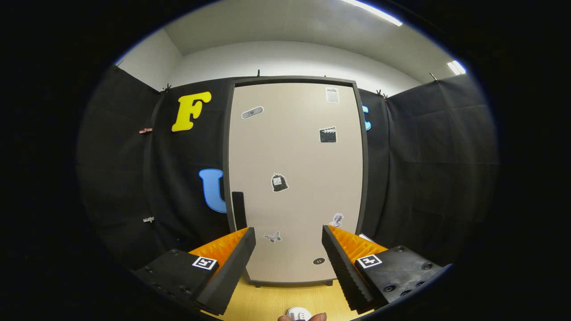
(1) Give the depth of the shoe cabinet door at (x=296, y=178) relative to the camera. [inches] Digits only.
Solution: 12.8
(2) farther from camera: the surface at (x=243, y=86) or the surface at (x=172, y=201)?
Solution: surface at (x=172, y=201)
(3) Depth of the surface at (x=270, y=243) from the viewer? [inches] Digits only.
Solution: 13.1
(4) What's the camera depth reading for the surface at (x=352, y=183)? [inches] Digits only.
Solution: 12.6
